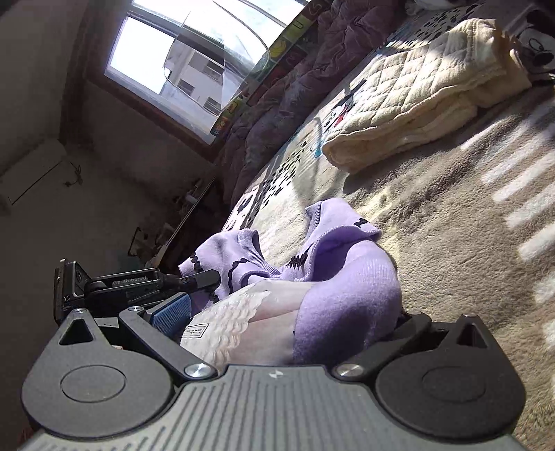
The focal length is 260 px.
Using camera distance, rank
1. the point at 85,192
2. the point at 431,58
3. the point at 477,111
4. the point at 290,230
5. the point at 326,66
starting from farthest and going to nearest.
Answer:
the point at 85,192 > the point at 326,66 > the point at 290,230 > the point at 431,58 > the point at 477,111

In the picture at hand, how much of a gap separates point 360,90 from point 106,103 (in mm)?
2164

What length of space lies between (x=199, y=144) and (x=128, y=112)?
28.91 inches

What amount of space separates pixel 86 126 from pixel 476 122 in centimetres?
280.6

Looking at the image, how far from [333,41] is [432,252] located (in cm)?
128.2

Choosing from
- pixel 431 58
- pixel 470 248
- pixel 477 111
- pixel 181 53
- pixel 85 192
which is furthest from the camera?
pixel 85 192

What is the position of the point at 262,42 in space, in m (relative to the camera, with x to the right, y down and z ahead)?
(-0.068, -1.080, 1.162)

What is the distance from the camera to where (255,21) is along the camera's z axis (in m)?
1.14

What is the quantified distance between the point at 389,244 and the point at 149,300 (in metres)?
0.21

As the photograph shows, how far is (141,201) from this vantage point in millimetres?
2113

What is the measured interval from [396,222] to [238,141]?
4.839 feet

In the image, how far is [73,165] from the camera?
1.84 metres

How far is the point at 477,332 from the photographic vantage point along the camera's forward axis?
63 millimetres

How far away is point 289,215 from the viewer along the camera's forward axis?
42.2 cm

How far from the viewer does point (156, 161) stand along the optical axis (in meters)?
2.00

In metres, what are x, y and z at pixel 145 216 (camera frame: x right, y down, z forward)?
(-1.122, -0.158, 2.056)

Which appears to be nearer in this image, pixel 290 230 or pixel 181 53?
pixel 290 230

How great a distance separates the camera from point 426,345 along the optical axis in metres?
0.07

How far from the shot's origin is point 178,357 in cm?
6.2

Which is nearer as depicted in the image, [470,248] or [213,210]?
[470,248]

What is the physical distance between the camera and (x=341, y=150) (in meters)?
0.30

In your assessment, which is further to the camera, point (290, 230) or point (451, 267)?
point (290, 230)

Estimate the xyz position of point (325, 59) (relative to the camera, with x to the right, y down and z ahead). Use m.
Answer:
(0.248, -0.843, 1.022)
